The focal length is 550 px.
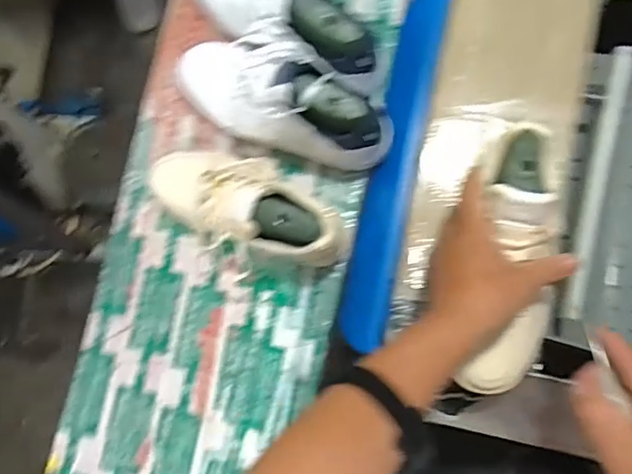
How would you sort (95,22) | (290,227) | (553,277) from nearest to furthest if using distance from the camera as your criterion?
(553,277), (290,227), (95,22)

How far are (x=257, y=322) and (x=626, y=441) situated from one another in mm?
439

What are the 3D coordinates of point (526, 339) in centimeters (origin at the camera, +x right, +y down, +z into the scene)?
(20.4, 10.0, 53.3)

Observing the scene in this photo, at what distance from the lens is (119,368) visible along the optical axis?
2.365 feet

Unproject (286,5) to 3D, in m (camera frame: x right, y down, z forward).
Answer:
(-0.033, -0.258, 0.627)

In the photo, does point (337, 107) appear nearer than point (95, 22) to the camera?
Yes

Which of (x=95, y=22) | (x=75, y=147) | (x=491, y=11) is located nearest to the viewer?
(x=491, y=11)

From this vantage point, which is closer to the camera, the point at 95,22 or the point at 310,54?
the point at 310,54

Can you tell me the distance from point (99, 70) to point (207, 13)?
86.4 centimetres

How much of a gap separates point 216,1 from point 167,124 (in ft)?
0.564

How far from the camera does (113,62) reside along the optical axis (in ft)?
4.913

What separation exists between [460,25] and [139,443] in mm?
661

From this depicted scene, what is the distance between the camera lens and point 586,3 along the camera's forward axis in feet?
2.077

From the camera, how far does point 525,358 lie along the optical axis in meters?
0.537

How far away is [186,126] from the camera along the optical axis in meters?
0.750

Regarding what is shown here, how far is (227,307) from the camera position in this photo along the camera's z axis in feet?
2.346

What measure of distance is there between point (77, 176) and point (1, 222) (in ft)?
0.550

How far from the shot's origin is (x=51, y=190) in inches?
42.67

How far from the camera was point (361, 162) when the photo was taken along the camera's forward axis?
67.6cm

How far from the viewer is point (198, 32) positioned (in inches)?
30.10

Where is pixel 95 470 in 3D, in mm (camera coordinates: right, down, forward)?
(-286, 303, 708)

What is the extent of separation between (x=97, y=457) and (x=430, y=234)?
1.680ft

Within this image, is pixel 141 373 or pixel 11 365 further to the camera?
pixel 11 365
